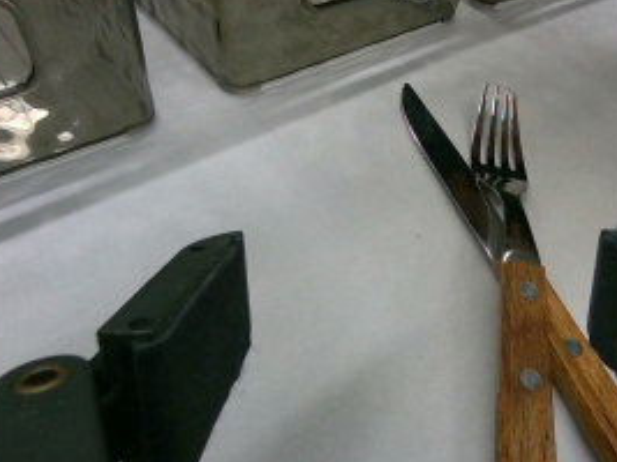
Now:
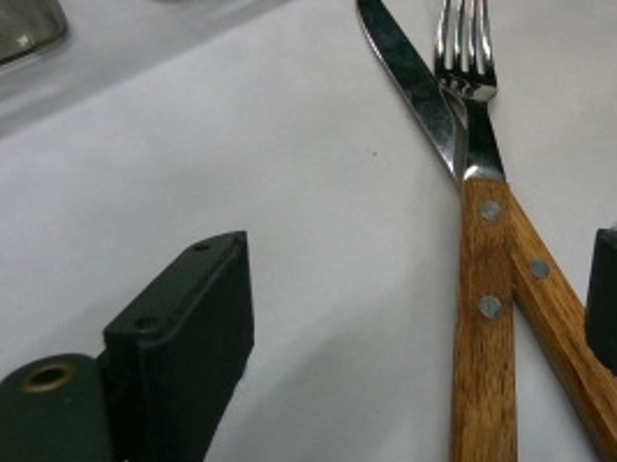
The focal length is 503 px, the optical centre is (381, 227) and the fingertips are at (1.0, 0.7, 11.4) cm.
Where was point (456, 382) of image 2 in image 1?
[499, 450]
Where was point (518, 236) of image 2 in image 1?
[553, 317]
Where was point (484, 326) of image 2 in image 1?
[525, 398]
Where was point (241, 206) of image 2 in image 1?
[296, 276]
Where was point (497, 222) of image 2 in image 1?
[535, 302]
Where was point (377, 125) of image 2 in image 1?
[420, 211]
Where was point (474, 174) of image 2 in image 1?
[513, 256]
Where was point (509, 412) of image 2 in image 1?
out of view
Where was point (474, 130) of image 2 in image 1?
[511, 218]
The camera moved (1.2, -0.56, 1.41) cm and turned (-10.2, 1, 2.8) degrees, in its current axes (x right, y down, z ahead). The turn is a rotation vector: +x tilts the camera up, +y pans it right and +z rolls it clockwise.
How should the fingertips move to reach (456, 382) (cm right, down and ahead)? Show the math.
Same point in image 1: (499, 450)
Lens distortion: small
Without the rotation = (499, 450) rotated by (10.2, -1, -2.8) degrees = (491, 344)
Shift in y = 344 − 382 = -38 px
Pixels from centre = 344 − 227 = 117 px
Depth = (focal length × move down − pixels from centre × move ahead) / shift = (503 × (-0.56) − 117 × 1.41) / (-38) = (-281.68 − 164.97) / (-38) = -446.65 / (-38) = 11.8 cm
Right of the camera = (x − centre x) × depth / focal length = (456 − 381) × 11.8 / 503 = 1.8 cm
Down from the camera = (y − centre y) × depth / focal length = (382 − 227) × 11.8 / 503 = 3.6 cm
Offset = (right, down, depth) − fingertips = (1.8, 3.6, 11.8) − (1.0, 0.7, 11.4) = (0.8, 2.9, 0.4) cm
Between the fingers? no
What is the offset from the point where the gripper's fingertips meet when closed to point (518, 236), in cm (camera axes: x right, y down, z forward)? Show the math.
Same point in image 1: (553, 317)
Lens distortion: small
Without the rotation = (553, 317) rotated by (10.2, -1, -2.8) degrees = (543, 218)
Shift in x = 543 − 518 = 25 px
Pixels from centre = 543 − 381 = 162 px
Depth = (focal length × move right − pixels from centre × move ahead) / shift = (503 × 1.2 − 162 × 1.41) / 25 = (603.6 − 228.42) / 25 = 375.18 / 25 = 15.0 cm
Right of the camera = (x − centre x) × depth / focal length = (518 − 381) × 15.0 / 503 = 4.1 cm
Down from the camera = (y − centre y) × depth / focal length = (236 − 227) × 15.0 / 503 = 0.3 cm
Offset = (right, down, depth) − fingertips = (4.1, 0.3, 15.0) − (1.0, 0.7, 11.4) = (3.1, -0.4, 3.6) cm
Between the fingers? no
